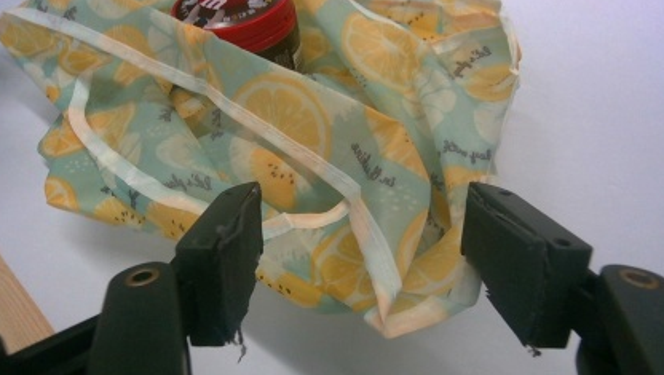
The camera's distance to the bag located at (379, 259) comes out to 101 millimetres.
The bag located at (379, 259) lies at a distance from the point at (326, 185) of about 38 millimetres.
As the crow flies, the point at (460, 335) to the point at (473, 197) is 87 millimetres.
Of the pair the point at (380, 288) and the point at (326, 185), the one farther out is the point at (326, 185).
Of the point at (450, 335) and the point at (473, 197), the lower depth value goes to the point at (473, 197).
Seen from the camera, the point at (460, 335) lies at a depth of 150 millimetres.
The point at (74, 176) is at a depth of 165 millimetres.
